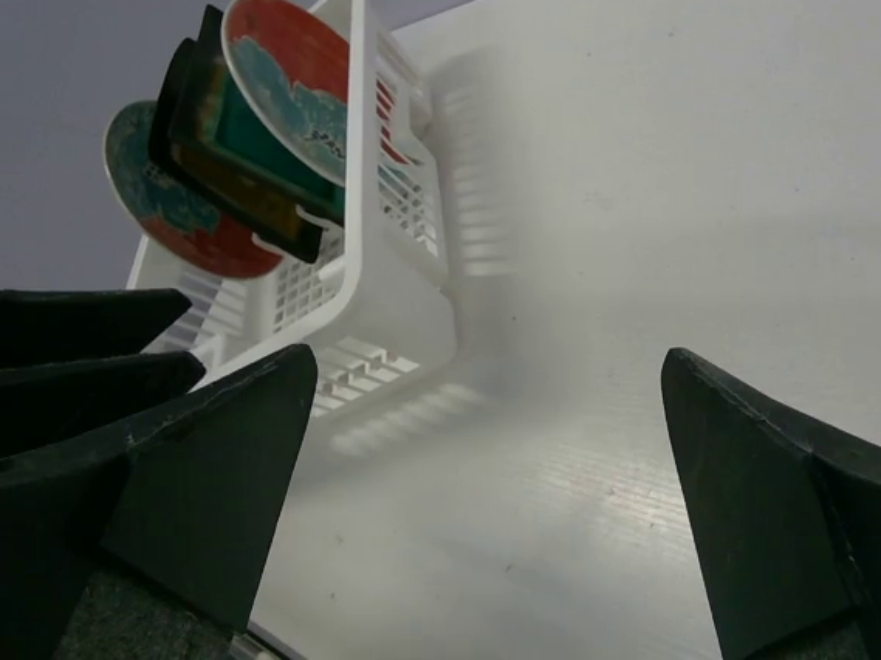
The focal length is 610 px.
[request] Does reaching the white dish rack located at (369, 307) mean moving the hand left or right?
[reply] left
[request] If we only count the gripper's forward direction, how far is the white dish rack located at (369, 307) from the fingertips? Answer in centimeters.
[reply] 15.4 cm
